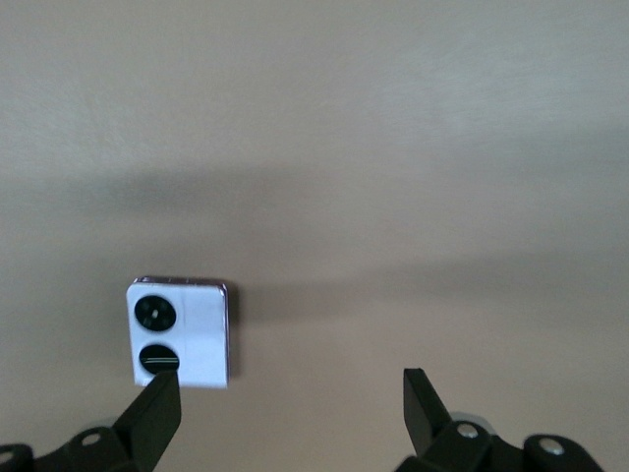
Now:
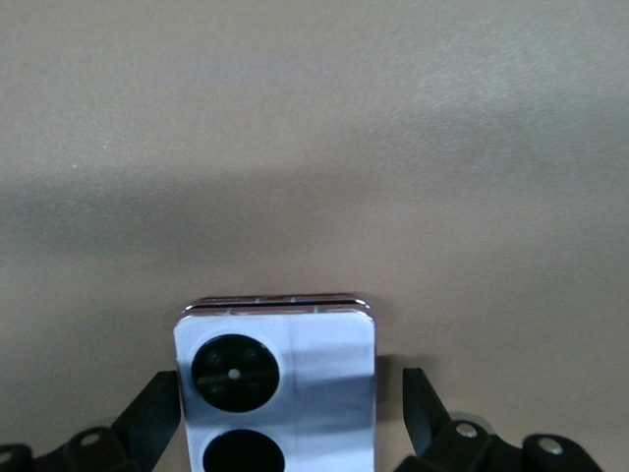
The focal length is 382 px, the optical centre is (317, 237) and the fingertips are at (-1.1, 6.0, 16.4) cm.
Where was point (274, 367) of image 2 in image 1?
[174, 311]
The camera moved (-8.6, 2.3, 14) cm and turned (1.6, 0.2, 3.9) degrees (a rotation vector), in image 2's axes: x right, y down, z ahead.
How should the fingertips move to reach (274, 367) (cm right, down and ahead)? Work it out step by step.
In image 1: (174, 311)
Lens distortion: small
Corrected for the turn = (174, 311) rotated by (-1.6, -0.2, -3.9) degrees = (177, 332)
Shift in x = 177 − 274 = -97 px
Pixels from centre = 177 − 317 = -140 px
Depth = (focal length × move right − pixels from centre × move ahead) ÷ shift = (382 × (-8.6) − (-140) × 14) ÷ (-97) = (-3285.2 − (-1960)) ÷ (-97) = -1325.2 ÷ (-97) = 13.7 cm
Right of the camera = (x − centre x) × depth ÷ focal length = (274 − 317) × 13.7 ÷ 382 = -1.5 cm
Down from the camera = (y − centre y) × depth ÷ focal length = (367 − 237) × 13.7 ÷ 382 = 4.7 cm
From the fingertips = (right, down, depth) − fingertips = (-1.5, 4.7, 13.7) − (-1.1, 6.0, 16.4) = (-0.4, -1.3, -2.7) cm
Between the fingers? maybe
